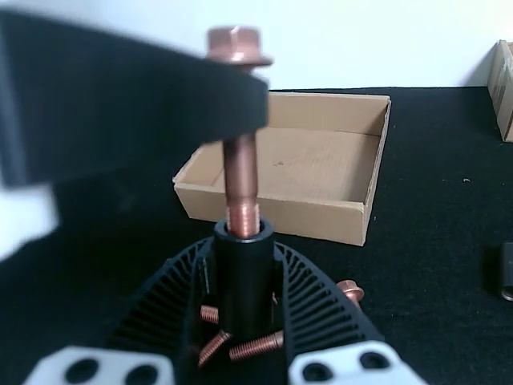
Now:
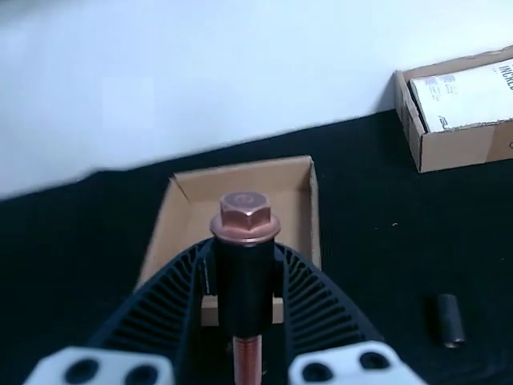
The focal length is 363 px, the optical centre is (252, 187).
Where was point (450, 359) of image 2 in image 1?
[504, 309]
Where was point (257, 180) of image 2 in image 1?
[325, 115]
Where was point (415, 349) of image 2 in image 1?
[465, 292]
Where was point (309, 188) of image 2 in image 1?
[380, 130]
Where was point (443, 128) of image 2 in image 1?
out of view
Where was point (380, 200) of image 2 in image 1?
[453, 158]
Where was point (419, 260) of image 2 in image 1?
[487, 215]
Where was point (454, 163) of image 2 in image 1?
out of view
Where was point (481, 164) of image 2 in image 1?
out of view
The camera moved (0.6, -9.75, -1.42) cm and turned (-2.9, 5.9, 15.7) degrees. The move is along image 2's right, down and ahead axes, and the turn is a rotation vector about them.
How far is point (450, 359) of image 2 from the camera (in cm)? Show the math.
Same point in image 1: (504, 309)
Lens distortion: small
Without the rotation = (504, 309) rotated by (2.9, -5.9, -15.7) degrees = (469, 220)
Shift in y = 220 - 359 = -139 px
Pixels from centre = 220 - 187 = 33 px
Depth = (focal length * move down - pixels from centre * move ahead) / shift = (363 * (-9.75) - 33 * (-1.42)) / (-139) = (-3539.25 - (-46.86)) / (-139) = -3492.39 / (-139) = 25.1 cm
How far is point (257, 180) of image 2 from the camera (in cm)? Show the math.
Same point in image 1: (325, 115)
Lens distortion: small
Without the rotation = (325, 115) rotated by (2.9, -5.9, -15.7) degrees = (263, 85)
Shift in y = 85 - 180 = -95 px
Pixels from centre = 85 - 187 = -102 px
Depth = (focal length * move down - pixels from centre * move ahead) / shift = (363 * (-9.75) - (-102) * (-1.42)) / (-95) = (-3539.25 - 144.84) / (-95) = -3684.09 / (-95) = 38.8 cm
